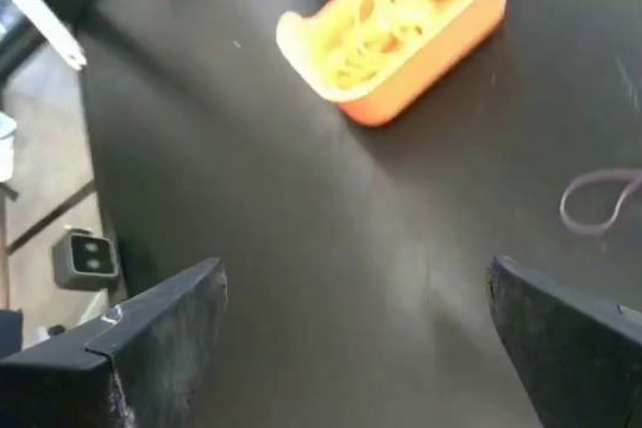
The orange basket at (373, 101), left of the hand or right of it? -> Right for the orange basket at (373, 101).
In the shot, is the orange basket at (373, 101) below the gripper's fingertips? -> No.
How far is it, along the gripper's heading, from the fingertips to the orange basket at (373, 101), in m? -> I'd say 0.173 meters.
